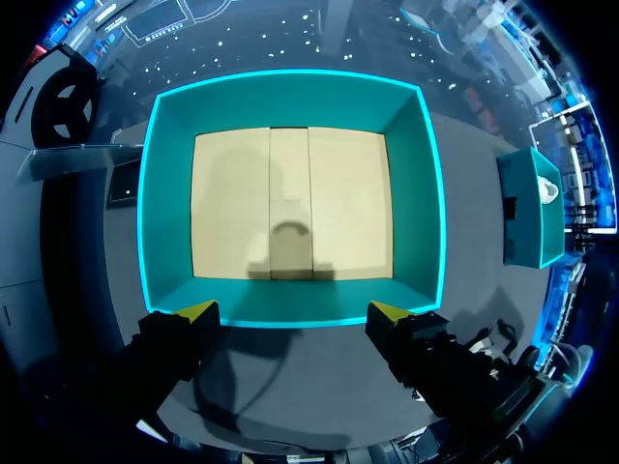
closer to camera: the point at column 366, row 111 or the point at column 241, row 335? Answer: The point at column 366, row 111.
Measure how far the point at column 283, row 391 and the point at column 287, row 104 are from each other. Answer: 53.5 centimeters
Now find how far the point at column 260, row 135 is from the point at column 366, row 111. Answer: Around 18.1 centimeters.
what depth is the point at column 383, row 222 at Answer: Estimated at 33.4 centimeters.
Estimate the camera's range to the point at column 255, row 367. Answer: I'd say 33.5 centimeters.
